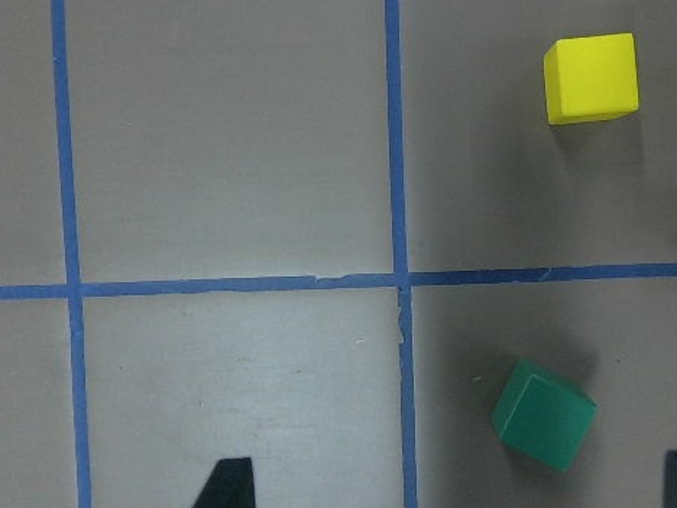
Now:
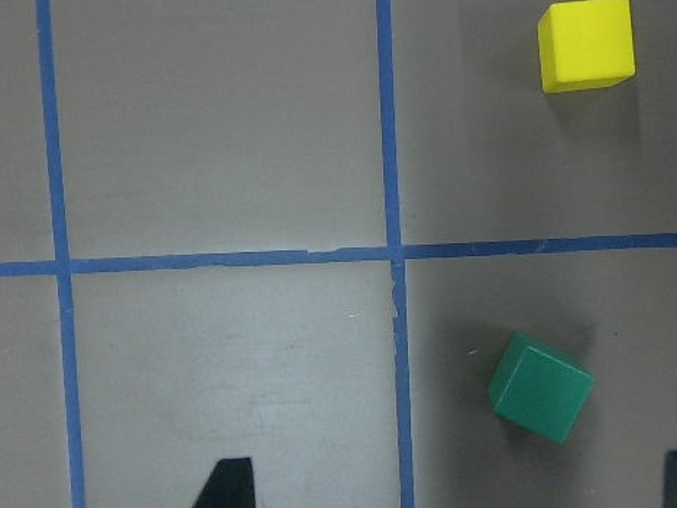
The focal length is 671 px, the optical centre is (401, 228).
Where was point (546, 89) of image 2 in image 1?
[551, 121]
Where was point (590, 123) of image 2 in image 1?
[595, 154]
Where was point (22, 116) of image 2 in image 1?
[36, 142]
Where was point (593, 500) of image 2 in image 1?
out of view
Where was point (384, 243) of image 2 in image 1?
[390, 270]
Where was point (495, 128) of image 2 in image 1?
[501, 158]
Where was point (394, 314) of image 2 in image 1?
[400, 340]
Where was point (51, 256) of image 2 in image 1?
[62, 280]
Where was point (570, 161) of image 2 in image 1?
[575, 191]
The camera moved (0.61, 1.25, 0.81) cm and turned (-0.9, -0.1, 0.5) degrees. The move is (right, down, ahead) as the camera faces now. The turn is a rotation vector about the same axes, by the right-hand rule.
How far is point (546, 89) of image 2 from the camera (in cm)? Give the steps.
Match in image 1: (551, 121)
Lens distortion: small
Without the rotation = (551, 121) rotated by (0.9, 0.1, -0.5) degrees = (552, 109)
Parallax in y = 109 - 89 = 20 px
Pixels from centre = 109 - 228 = -119 px
Depth = (focal length · move down - pixels from centre · move ahead) / parallax = (671 · 1.25 - (-119) · 0.81) / 20 = (838.75 - (-96.39)) / 20 = 935.14 / 20 = 46.8 cm
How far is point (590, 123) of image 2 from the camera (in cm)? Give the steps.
Match in image 1: (595, 154)
Lens distortion: small
Without the rotation = (595, 154) rotated by (0.9, 0.1, -0.5) degrees = (596, 142)
Parallax in y = 142 - 123 = 19 px
Pixels from centre = 142 - 228 = -86 px
Depth = (focal length · move down - pixels from centre · move ahead) / parallax = (671 · 1.25 - (-86) · 0.81) / 19 = (838.75 - (-69.66)) / 19 = 908.41 / 19 = 47.8 cm
